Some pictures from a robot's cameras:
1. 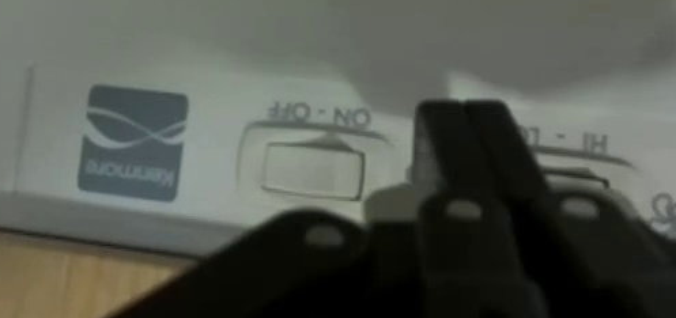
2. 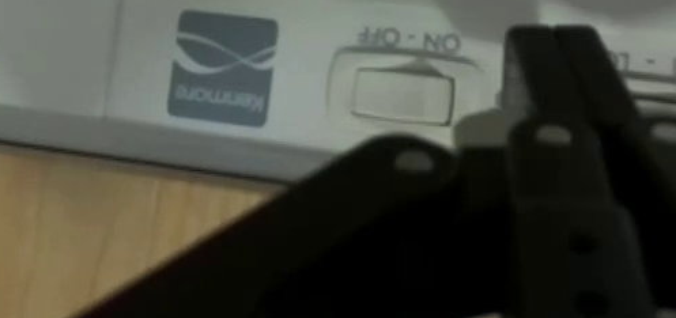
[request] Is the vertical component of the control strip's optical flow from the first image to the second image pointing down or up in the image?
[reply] Up.
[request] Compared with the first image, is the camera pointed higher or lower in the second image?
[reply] Lower.
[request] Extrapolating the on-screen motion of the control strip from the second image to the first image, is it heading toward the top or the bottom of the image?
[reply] The bottom.
